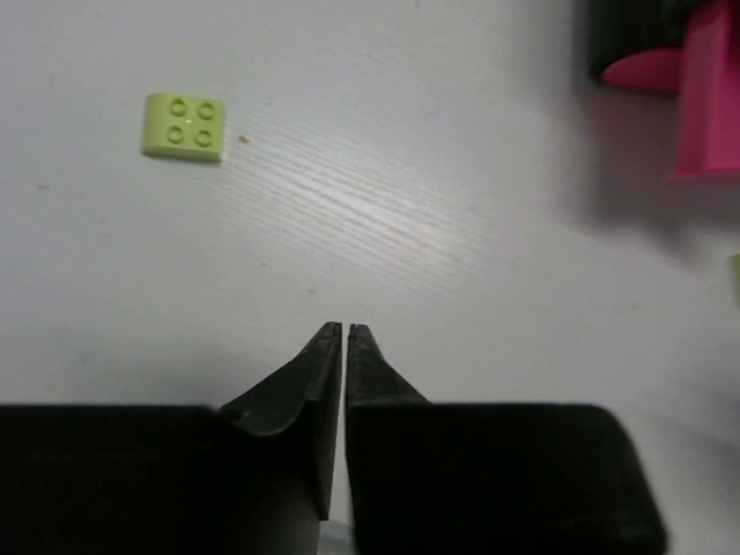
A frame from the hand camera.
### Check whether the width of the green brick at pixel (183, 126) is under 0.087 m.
Yep.

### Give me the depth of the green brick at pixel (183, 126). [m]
Its depth is about 0.260 m.

